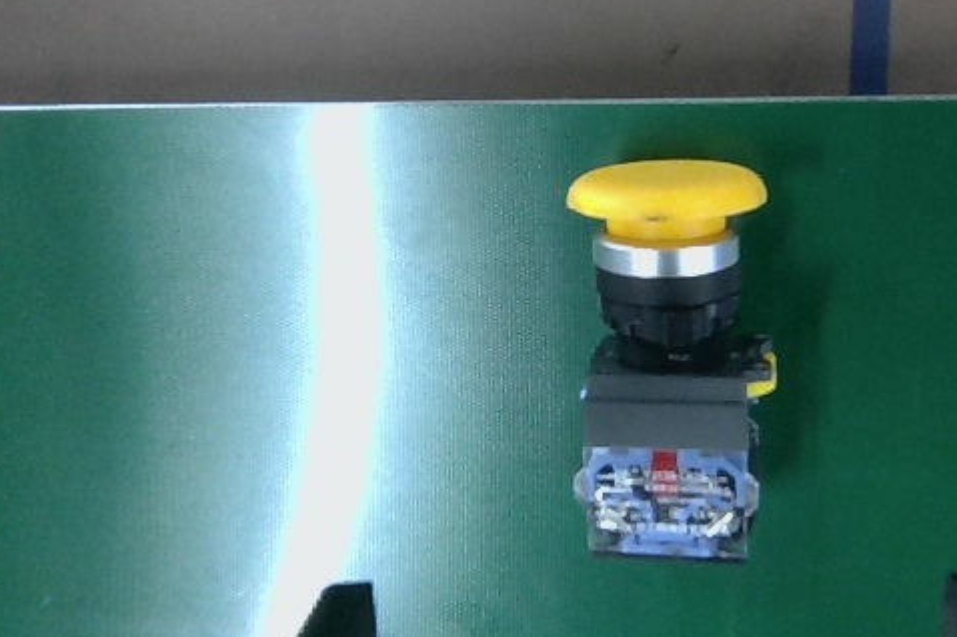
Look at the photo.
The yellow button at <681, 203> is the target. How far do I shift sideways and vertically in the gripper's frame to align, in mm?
7 right and 67 up
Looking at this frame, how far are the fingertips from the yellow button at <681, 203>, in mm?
73
